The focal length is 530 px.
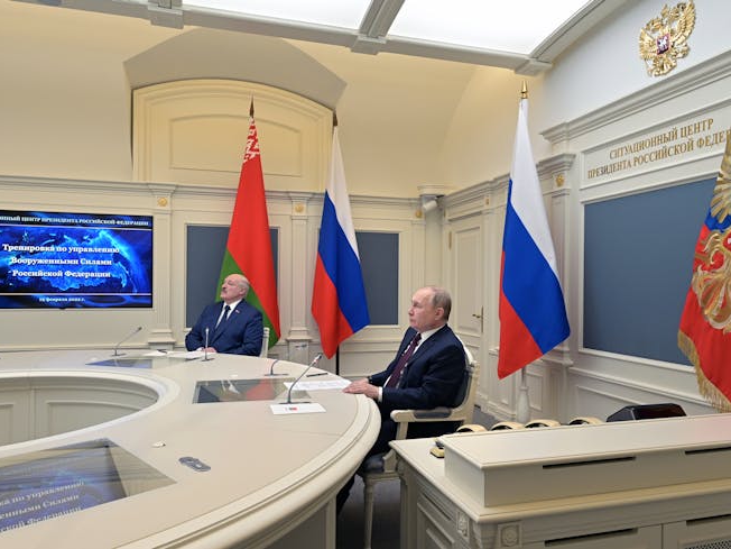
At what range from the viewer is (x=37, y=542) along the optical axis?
92cm

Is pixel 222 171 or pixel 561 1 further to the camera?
pixel 222 171

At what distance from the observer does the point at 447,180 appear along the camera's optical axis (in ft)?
18.6

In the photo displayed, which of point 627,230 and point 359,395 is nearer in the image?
point 359,395

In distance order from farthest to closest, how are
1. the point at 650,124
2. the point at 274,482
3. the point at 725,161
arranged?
the point at 650,124 > the point at 725,161 > the point at 274,482

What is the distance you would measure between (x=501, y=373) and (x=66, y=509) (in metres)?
3.02

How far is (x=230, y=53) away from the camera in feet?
15.8

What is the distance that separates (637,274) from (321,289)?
9.29 ft

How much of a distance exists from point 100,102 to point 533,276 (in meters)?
3.96

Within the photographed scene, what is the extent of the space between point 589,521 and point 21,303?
15.8ft

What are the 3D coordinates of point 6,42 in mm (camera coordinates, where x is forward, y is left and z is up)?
(4212, 2884, 1862)

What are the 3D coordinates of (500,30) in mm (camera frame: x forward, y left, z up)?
(3680, -944, 1702)

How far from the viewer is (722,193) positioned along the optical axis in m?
2.25

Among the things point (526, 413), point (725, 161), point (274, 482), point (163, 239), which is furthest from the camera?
point (163, 239)

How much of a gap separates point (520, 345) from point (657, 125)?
1576 mm

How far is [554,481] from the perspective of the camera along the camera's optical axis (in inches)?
52.5

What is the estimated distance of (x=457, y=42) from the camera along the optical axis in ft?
12.5

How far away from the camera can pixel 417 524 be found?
65.4 inches

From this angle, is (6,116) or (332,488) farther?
(6,116)

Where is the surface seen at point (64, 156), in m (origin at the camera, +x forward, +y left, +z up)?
(4.69, 2.69, 1.05)

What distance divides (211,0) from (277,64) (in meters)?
1.66

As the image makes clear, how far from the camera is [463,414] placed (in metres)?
2.51

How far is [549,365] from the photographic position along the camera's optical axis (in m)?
3.93
